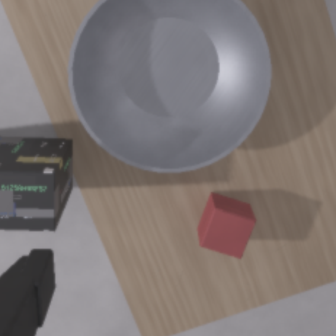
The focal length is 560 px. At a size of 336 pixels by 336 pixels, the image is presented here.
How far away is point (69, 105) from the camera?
0.42 meters

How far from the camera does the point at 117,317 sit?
0.48m

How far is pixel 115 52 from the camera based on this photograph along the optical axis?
1.309ft

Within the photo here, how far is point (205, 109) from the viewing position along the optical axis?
0.41 m

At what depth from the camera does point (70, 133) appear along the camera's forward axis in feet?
1.40

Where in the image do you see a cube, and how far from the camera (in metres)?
(226, 226), 0.417 metres

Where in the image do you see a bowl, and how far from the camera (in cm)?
[169,72], 40.7 cm

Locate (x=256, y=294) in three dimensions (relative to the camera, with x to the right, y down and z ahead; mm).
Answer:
(73, 102, 474)

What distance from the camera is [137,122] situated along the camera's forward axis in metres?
0.41

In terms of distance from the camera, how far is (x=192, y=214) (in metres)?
0.45

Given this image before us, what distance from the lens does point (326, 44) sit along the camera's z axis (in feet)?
1.33
